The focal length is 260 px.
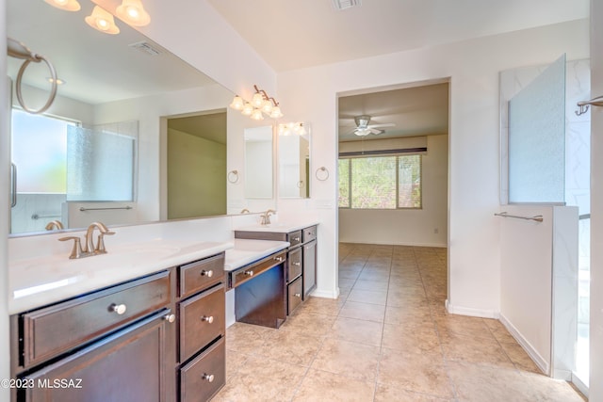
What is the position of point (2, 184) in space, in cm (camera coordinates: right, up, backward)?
(-69, 4, -60)

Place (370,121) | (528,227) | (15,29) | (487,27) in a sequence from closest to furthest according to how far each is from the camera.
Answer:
1. (15,29)
2. (528,227)
3. (487,27)
4. (370,121)

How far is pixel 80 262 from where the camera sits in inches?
41.2

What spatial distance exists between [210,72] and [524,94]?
2.56 m

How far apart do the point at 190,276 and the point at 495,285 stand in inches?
105

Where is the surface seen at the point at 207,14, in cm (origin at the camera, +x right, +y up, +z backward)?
(-73, 144, -203)

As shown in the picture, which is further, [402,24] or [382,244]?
[382,244]

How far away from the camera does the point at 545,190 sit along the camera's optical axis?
6.21 feet

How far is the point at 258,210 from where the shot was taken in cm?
287

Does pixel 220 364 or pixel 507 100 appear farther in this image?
pixel 507 100

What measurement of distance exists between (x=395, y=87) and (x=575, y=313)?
7.69 feet

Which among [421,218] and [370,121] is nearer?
[370,121]

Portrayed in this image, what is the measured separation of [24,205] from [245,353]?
5.01ft

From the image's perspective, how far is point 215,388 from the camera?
138 cm

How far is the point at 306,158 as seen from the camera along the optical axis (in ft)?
10.00

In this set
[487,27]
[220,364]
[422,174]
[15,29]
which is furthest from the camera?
[422,174]

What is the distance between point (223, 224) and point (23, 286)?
1.53m

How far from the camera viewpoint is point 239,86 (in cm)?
247

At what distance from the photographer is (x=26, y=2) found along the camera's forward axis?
1.06 m

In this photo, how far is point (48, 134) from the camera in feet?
3.65

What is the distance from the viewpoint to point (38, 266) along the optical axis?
0.95 meters

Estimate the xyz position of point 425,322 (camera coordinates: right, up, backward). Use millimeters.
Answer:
(1108, -1087, -2346)

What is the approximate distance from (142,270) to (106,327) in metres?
0.19
